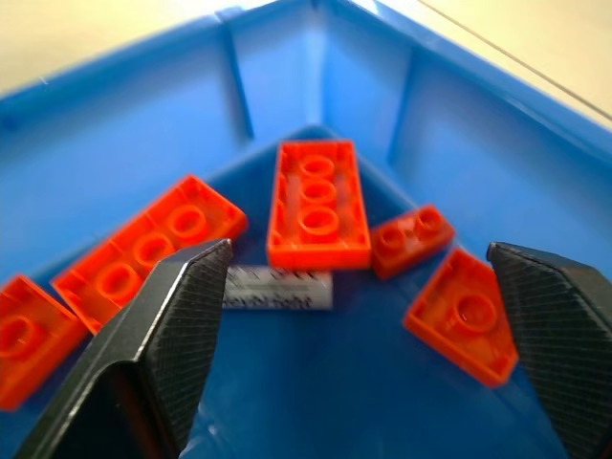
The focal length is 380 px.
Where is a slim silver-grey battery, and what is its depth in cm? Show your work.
Position in the image: (253, 287)
Opposite edges: (277, 270), (277, 309)
Span in pixels = 309 − 270 = 39 px
Physical span ≈ 1.3 cm
Distance from the camera = focal length × physical span ÷ span in pixels = 380 × 1.3 ÷ 39 = 12.7 cm
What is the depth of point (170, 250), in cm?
12.7
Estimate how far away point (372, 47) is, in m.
0.126
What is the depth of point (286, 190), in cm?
13.7
